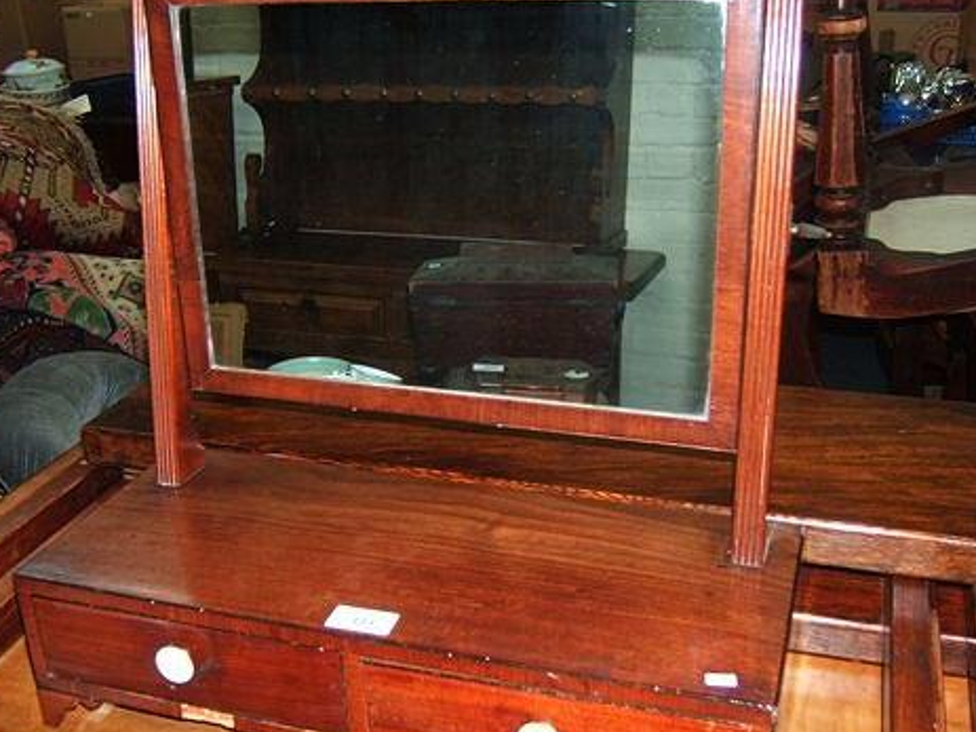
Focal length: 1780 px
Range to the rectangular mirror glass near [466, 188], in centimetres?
145.0cm
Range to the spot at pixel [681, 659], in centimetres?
118.9cm
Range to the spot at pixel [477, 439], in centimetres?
146.1cm
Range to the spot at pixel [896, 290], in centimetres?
167.4cm
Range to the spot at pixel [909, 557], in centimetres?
128.8cm
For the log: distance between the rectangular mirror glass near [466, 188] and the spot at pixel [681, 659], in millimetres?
456mm
